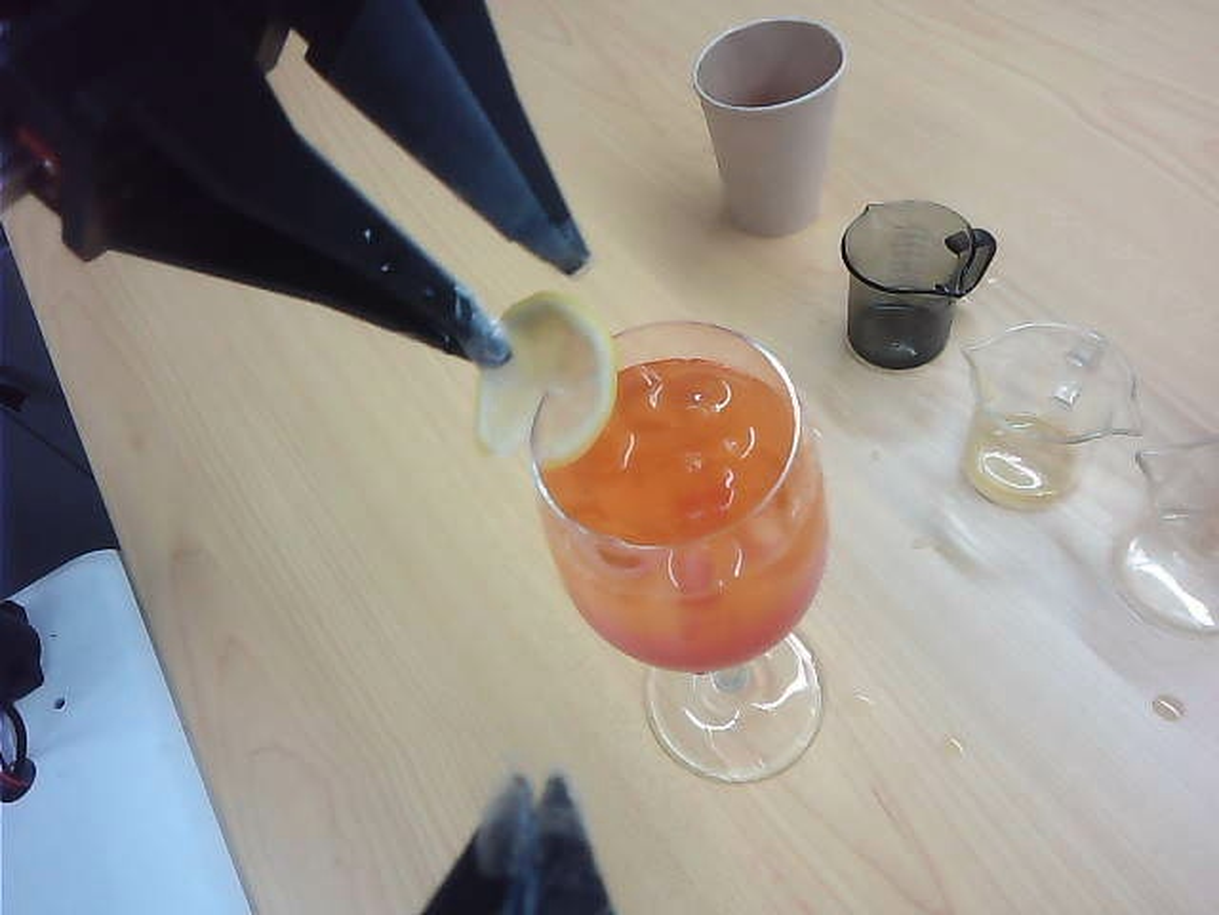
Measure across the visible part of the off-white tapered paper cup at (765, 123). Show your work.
Physical size ≈ 6.6 cm
Endpoints: (705, 112), (828, 135)
Size in the image = sqrt((828 - 705)^2 + (135 - 112)^2) = 125 px
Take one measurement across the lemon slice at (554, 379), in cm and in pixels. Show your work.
Physical size ≈ 2.9 cm
Endpoints: (497, 366), (615, 393)
Size in the image = sqrt((615 - 497)^2 + (393 - 366)^2) = 121 px
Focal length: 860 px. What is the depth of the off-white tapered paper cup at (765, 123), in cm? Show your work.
Distance from the camera = focal length * physical size / size in the image = 860 * 6.6 / 125 = 45.4 cm
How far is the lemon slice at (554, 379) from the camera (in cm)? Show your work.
Distance from the camera = focal length * physical size / size in the image = 860 * 2.9 / 121 = 20.6 cm
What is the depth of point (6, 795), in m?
0.40
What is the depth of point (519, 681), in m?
0.39
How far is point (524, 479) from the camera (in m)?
0.45
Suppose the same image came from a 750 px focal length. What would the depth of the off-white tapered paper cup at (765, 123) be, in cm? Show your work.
Distance from the camera = focal length * physical size / size in the image = 750 * 6.6 / 125 = 39.6 cm
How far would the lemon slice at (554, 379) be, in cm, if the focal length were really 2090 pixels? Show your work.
Distance from the camera = focal length * physical size / size in the image = 2090 * 2.9 / 121 = 50.1 cm
